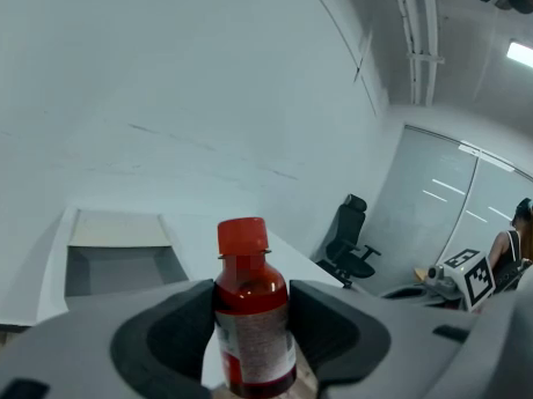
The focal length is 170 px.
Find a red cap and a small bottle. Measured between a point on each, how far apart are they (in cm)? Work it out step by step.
Red cap: at (240, 237), depth ~ 8.7 cm
Small bottle: at (255, 325), depth ~ 7.3 cm
Gap across the image ~ 4.3 cm
Depth gap = 8.7 - 7.3 = 1.4 cm
Distance = sqrt(gap across the image**2 + depth gap**2) = sqrt(4.3**2 + 1.4**2) = 4.5 cm
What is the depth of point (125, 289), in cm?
28.8
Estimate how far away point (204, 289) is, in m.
0.078
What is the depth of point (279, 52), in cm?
65.6
